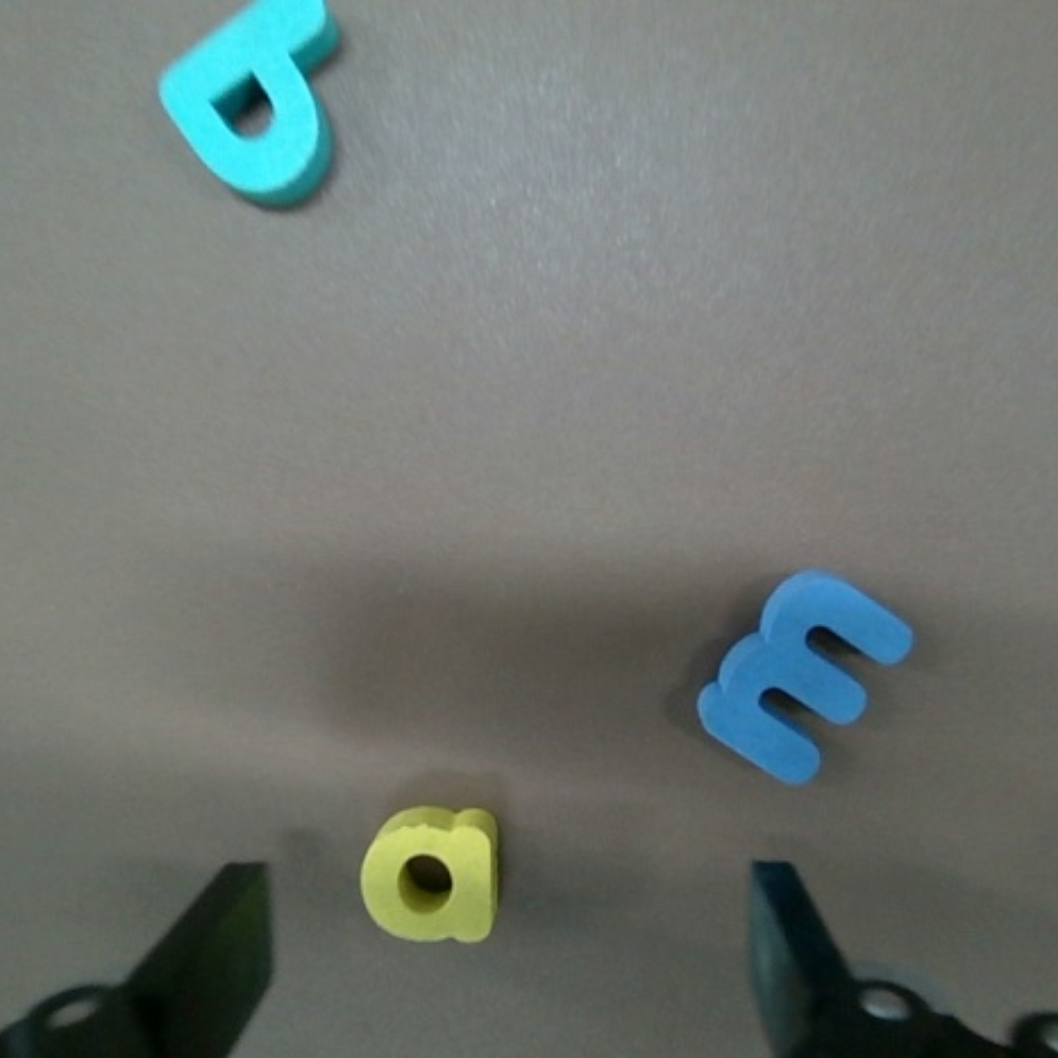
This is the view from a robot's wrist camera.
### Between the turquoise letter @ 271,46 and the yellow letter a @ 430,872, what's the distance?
Best guess: 0.151 m.

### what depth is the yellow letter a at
Looks like 0.175 m.

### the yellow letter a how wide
I'd put it at 0.026 m.

